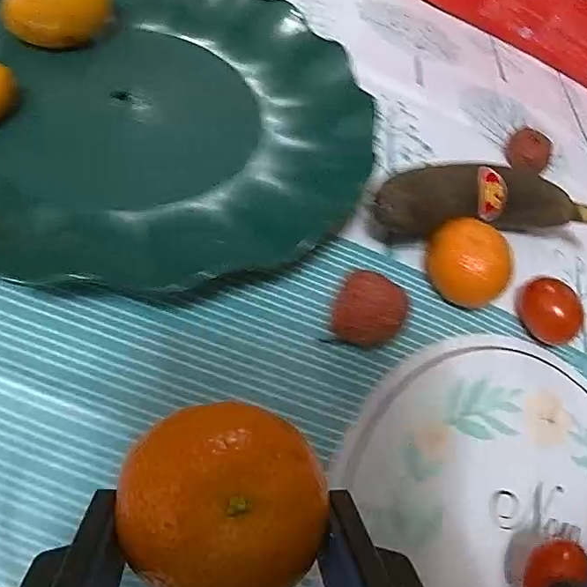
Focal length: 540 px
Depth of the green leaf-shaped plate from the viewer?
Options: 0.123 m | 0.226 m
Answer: 0.226 m
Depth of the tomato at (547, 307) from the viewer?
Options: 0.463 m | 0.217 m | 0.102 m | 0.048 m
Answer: 0.217 m
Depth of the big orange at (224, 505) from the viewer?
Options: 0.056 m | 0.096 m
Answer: 0.096 m
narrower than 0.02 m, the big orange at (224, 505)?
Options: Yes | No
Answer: No
